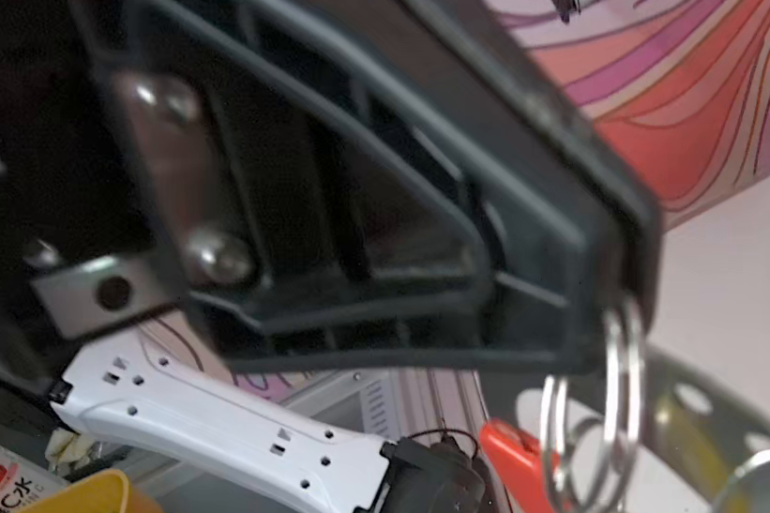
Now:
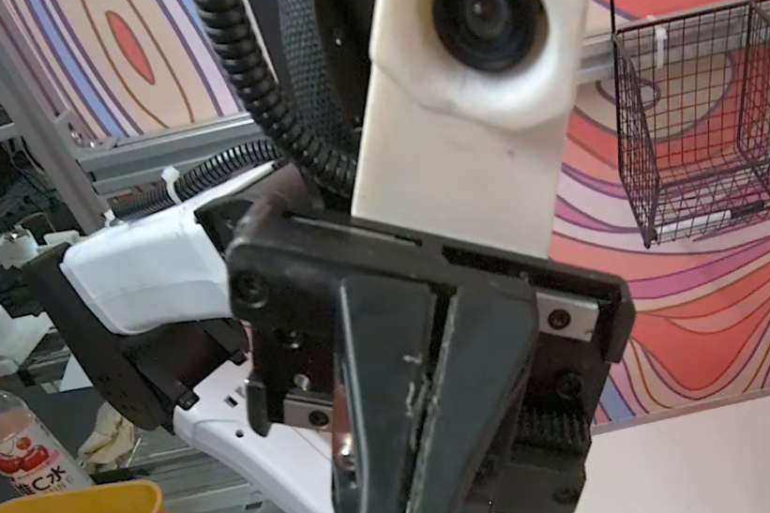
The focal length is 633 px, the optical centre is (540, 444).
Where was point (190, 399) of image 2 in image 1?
[63, 390]
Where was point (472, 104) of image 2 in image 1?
out of view
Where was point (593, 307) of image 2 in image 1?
moved
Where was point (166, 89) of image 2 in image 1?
out of view
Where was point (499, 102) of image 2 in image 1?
out of view
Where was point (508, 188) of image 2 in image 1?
out of view
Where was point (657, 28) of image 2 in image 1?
out of view
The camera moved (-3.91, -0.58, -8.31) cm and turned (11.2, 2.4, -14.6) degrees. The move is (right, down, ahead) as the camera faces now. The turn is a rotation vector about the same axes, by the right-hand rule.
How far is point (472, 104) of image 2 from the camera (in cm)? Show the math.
Same point in image 1: out of view, so can't triangulate
Depth by eye ~ 11.4 cm
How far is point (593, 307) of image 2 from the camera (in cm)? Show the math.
Same point in image 1: it moved, so can't triangulate
Depth by eye ~ 16.9 cm
